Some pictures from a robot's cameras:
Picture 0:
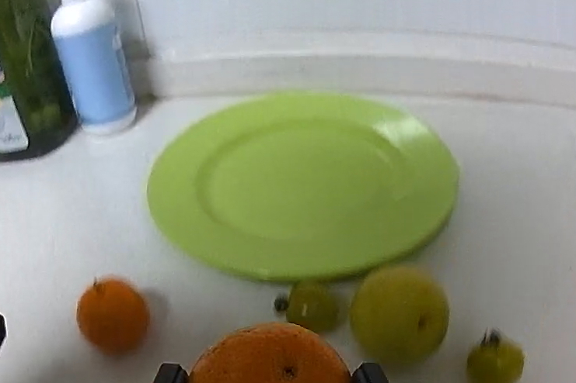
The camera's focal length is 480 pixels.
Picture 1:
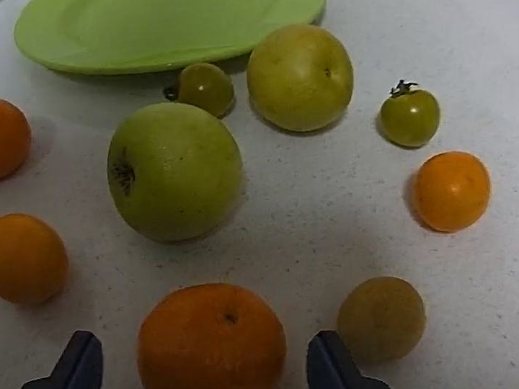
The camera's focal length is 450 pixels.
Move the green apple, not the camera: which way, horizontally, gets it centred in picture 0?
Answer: left
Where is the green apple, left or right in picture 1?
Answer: left
